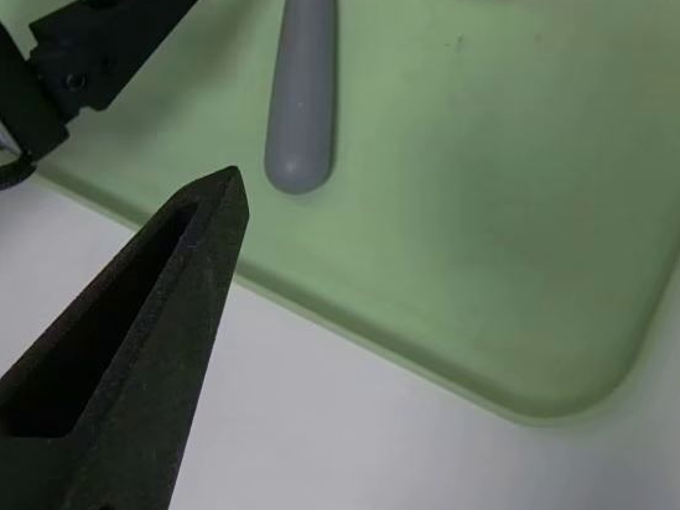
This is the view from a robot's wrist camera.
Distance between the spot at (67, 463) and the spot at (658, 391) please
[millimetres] About 210 mm
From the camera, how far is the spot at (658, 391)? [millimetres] About 244 mm
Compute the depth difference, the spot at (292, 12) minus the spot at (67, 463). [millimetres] About 234 mm
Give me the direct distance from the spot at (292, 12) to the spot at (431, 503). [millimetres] About 187 mm
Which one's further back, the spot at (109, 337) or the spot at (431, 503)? The spot at (431, 503)
